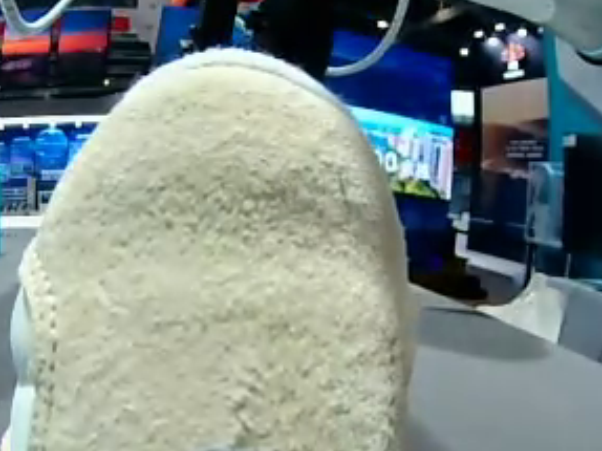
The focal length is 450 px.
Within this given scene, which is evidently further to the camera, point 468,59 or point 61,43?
point 468,59

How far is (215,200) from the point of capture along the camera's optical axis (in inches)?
2.54

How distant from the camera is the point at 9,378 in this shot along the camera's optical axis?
19.9 centimetres

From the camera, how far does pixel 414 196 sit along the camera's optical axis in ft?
9.619

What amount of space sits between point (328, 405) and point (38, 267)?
48 millimetres

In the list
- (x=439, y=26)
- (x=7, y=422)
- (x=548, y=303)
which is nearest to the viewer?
(x=7, y=422)

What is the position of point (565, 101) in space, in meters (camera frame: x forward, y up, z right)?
(2.989, 1.054, 2.120)

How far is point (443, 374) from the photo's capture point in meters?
0.281

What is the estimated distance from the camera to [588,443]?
18.6cm

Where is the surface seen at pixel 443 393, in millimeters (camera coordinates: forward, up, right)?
(248, -97, 90)

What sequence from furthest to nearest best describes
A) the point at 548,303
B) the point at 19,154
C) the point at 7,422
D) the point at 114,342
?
the point at 19,154
the point at 548,303
the point at 7,422
the point at 114,342

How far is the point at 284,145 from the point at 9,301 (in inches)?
15.66

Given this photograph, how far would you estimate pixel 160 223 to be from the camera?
0.062 m

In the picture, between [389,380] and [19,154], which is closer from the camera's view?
[389,380]

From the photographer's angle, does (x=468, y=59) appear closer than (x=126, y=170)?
No

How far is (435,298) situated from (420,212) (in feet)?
8.346

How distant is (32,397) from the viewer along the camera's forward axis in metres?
0.052

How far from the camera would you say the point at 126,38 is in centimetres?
468.2

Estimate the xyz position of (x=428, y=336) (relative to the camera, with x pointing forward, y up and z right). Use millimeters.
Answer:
(365, -91, 113)

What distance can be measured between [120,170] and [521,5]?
548 mm

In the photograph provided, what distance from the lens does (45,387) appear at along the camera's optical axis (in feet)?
0.169

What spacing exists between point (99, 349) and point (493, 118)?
538.0 cm

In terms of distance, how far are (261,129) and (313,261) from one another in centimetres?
2.2
